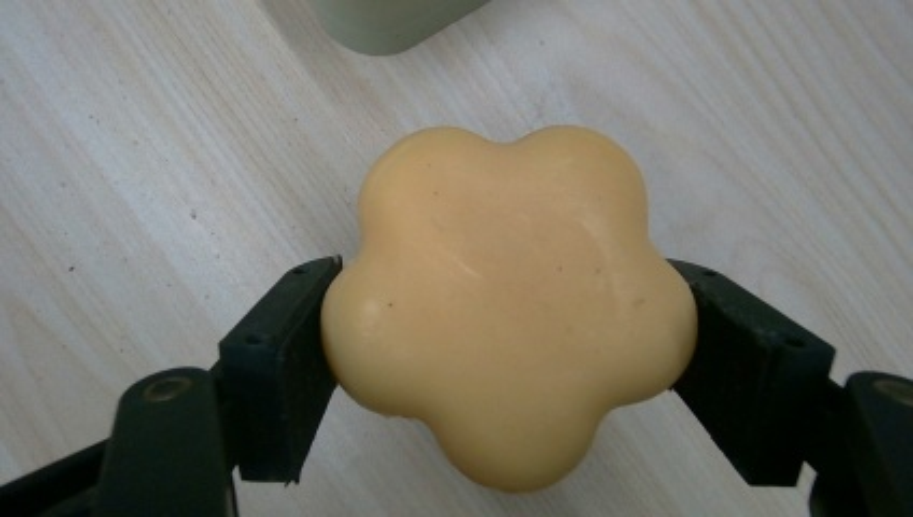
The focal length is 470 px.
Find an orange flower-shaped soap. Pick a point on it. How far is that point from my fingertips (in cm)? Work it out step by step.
Where the fingertips would meet: pixel (492, 285), depth ≈ 11.2 cm
Orange flower-shaped soap: pixel (511, 317), depth ≈ 6.9 cm
Forward = object depth - fingertip depth = 6.9 - 11.2 = -4.3 cm
Right of the fingertips ≈ -0.1 cm
Down from the fingertips ≈ 0.2 cm
Straight-line distance = √(forward² + right² + down²) = √((-4.3)² + (-0.1)² + 0.2²) = 4.3 cm
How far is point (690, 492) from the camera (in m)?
0.150
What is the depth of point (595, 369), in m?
0.069
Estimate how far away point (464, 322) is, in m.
0.069
